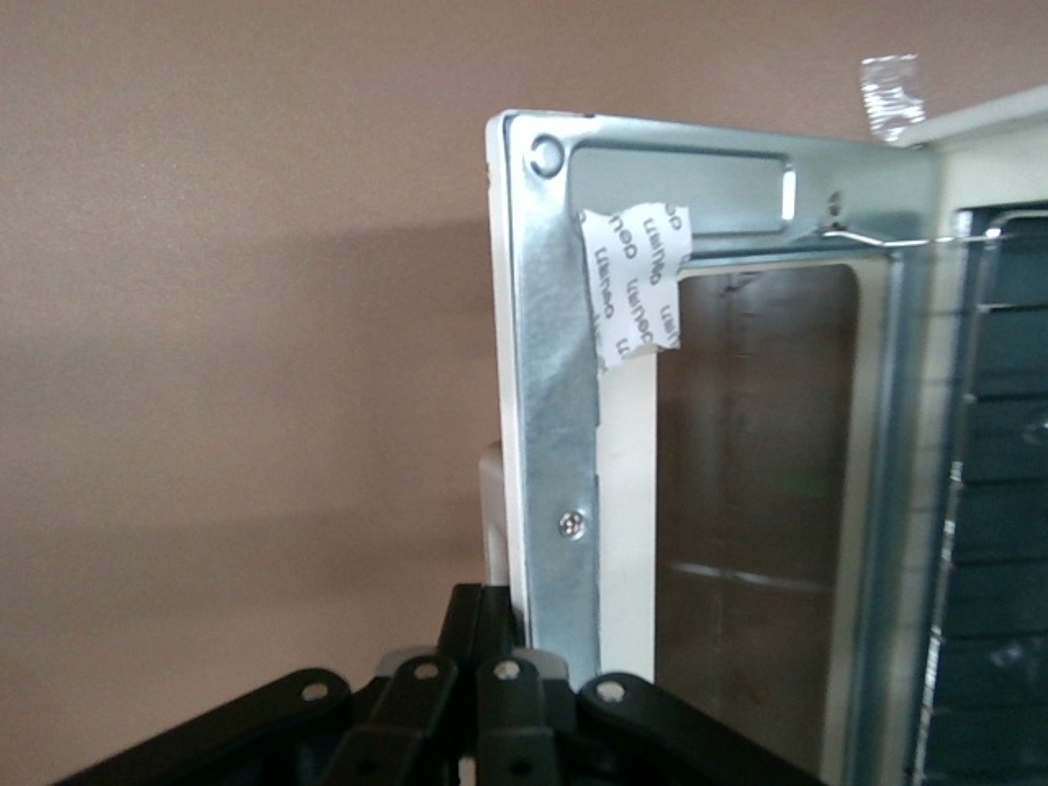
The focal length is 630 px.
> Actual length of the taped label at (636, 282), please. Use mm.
Roughly 30 mm at its longest.
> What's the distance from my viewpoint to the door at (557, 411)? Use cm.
The camera is 13.0 cm from the door at (557, 411).
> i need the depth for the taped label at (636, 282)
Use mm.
It's 132 mm away.
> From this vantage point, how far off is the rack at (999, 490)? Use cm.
That's 17.5 cm.
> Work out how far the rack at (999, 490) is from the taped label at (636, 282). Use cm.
approx 12.8 cm
